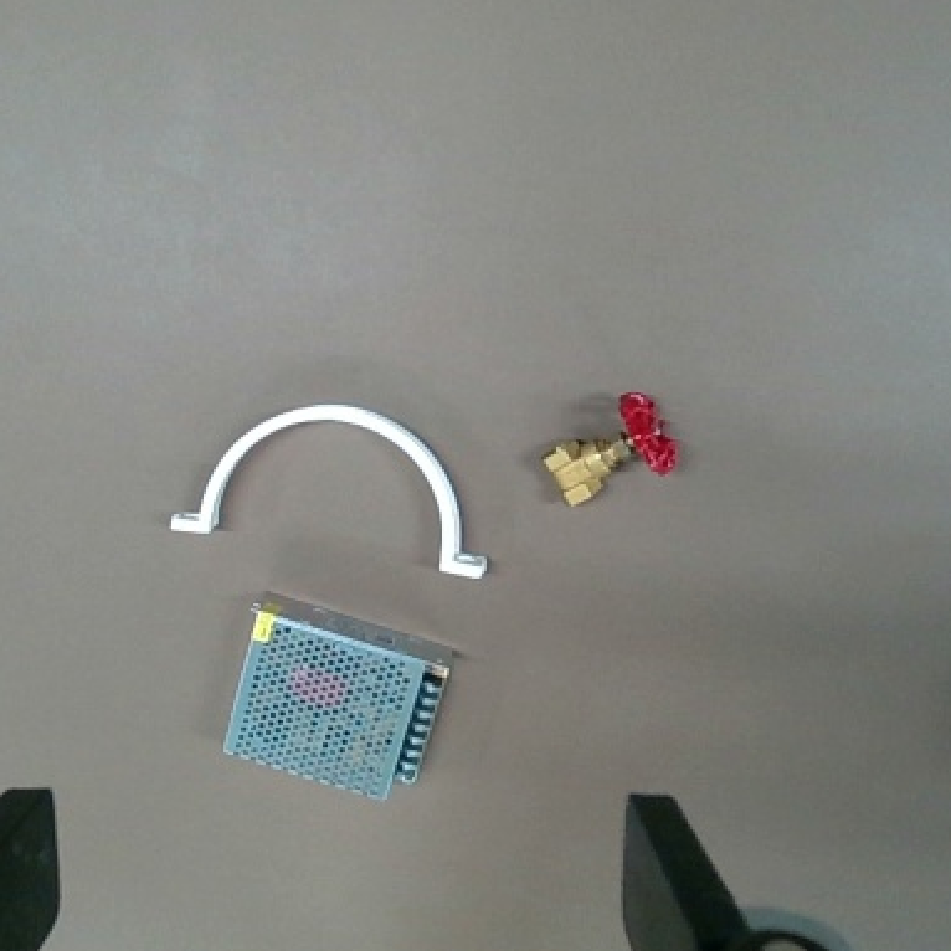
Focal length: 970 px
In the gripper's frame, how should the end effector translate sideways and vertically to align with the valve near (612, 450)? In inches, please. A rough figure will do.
Right by 5 in, up by 2 in
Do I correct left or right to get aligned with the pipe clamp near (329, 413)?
Left
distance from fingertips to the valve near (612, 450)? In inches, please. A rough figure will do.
About 17 in
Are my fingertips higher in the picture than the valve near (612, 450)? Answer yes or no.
No
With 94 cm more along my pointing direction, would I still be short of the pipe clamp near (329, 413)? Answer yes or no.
No
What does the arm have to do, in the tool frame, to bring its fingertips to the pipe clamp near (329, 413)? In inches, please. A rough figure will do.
Left by 1 in, up by 3 in, forward by 17 in
